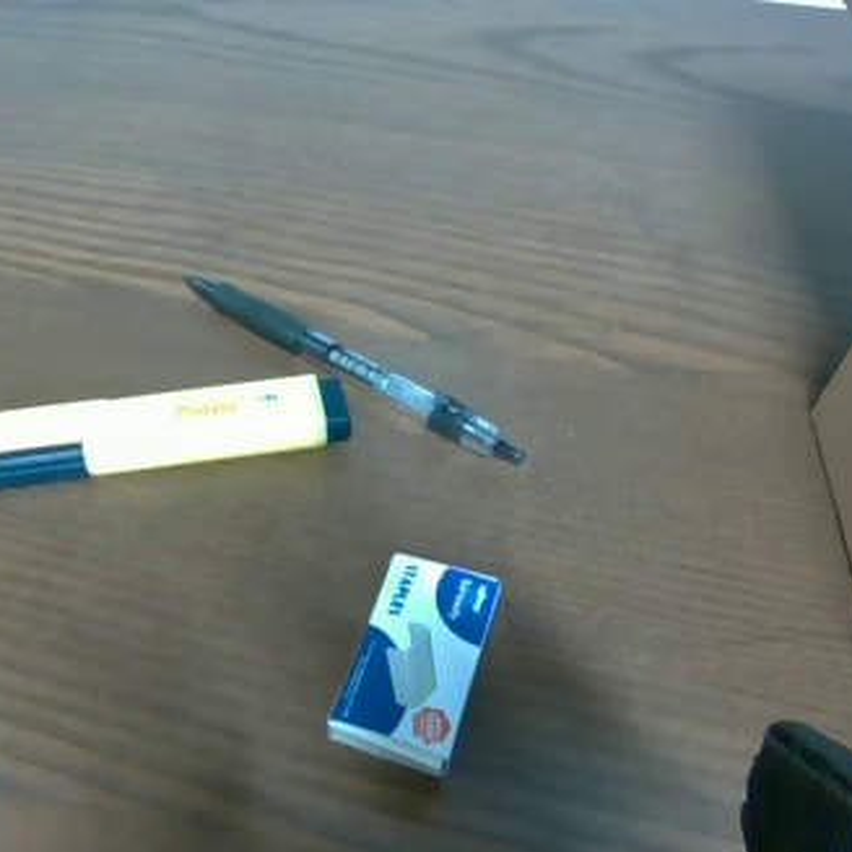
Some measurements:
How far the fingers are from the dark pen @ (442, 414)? 19.4 cm
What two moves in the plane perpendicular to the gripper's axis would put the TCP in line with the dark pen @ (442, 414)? 3.0 cm right / 3.5 cm down
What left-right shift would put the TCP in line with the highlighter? 7.8 cm left
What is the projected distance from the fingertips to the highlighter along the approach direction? 16.5 cm
